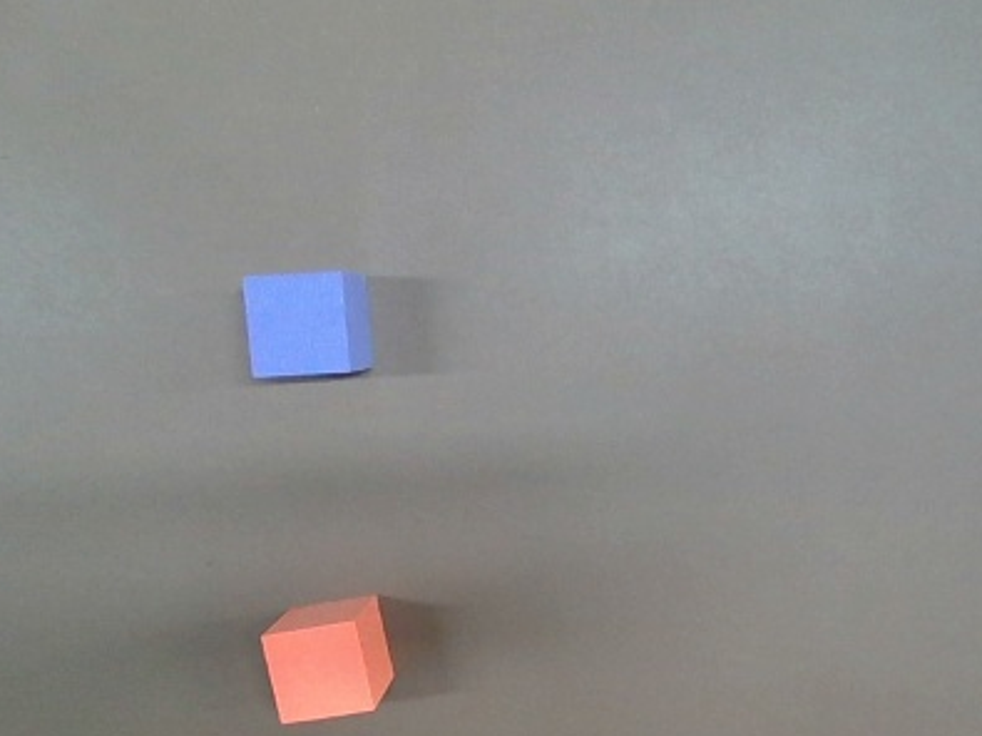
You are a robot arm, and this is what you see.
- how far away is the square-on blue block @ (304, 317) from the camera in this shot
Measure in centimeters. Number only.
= 56.4
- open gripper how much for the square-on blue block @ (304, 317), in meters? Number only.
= 0.072
